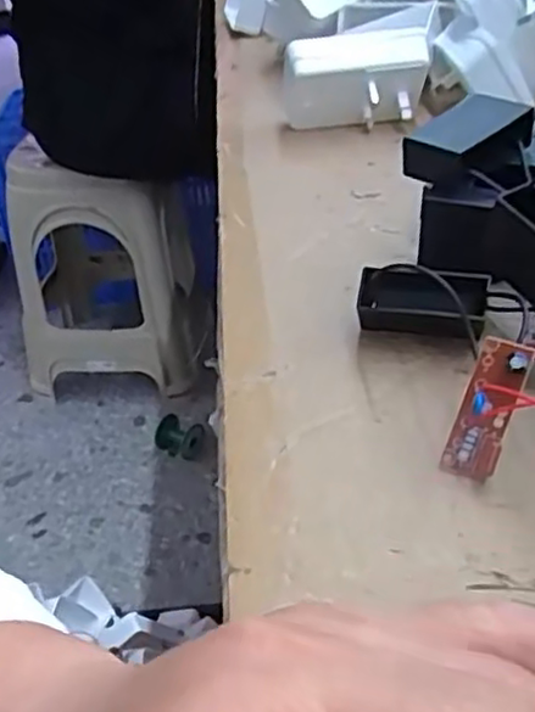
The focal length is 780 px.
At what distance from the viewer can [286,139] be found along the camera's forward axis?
1.788 ft

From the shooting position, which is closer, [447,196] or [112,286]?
[447,196]

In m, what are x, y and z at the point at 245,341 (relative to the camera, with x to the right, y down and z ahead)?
(-0.010, -0.006, 0.334)

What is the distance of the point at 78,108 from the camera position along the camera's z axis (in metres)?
1.500

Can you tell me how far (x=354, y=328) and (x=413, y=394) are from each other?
54 millimetres

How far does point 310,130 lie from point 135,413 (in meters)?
1.086

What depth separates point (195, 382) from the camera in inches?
61.66

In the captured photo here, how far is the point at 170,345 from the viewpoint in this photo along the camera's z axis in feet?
5.121

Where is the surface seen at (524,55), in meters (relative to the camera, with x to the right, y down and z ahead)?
(0.165, -0.193, 0.539)

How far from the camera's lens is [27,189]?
4.592 ft

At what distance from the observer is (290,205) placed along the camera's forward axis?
453mm

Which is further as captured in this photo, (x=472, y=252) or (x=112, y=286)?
(x=112, y=286)

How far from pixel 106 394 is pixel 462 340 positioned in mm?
1369

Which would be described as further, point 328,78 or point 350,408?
point 328,78

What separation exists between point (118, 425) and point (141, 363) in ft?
0.448

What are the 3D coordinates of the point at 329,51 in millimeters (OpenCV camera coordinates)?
(37, -188, 507)

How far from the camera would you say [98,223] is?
1.403m

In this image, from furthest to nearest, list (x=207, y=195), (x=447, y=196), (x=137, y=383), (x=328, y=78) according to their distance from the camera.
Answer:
(x=207, y=195)
(x=137, y=383)
(x=328, y=78)
(x=447, y=196)

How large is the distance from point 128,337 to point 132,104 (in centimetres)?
43.1

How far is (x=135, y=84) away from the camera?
1.404 m

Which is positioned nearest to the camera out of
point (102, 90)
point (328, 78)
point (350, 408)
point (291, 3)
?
point (350, 408)

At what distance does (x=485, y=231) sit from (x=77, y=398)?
142.9cm

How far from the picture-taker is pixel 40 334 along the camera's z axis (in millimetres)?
1543
